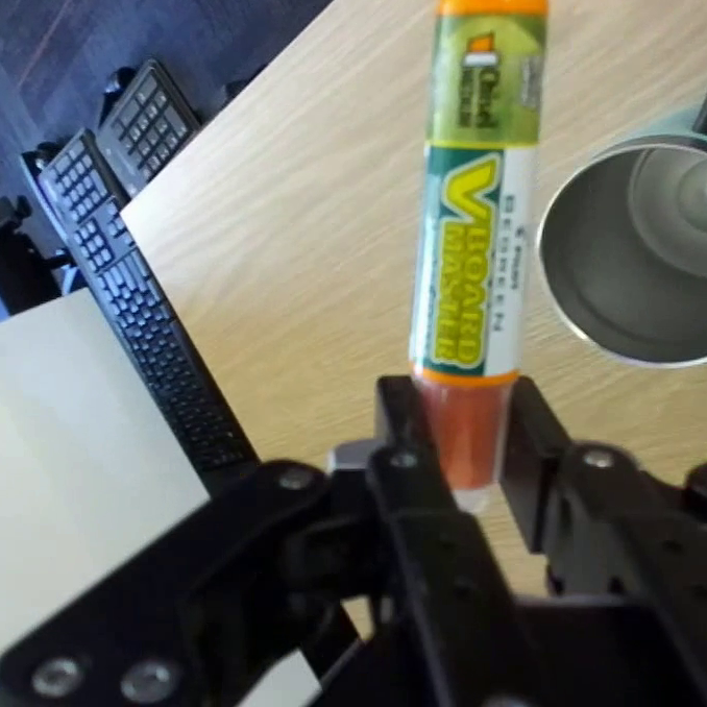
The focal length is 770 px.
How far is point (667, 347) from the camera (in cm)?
31.6
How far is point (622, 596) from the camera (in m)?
0.098
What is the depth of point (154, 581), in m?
0.096
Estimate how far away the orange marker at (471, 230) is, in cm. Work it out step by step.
Actual size ≈ 2.0 cm
Edge pixels: (422, 226), (527, 235)
Apparent size = √((527 - 422)² + (235 - 226)²) = 105 px
Depth = focal length × actual size / apparent size = 770 × 2.0 / 105 = 14.7 cm
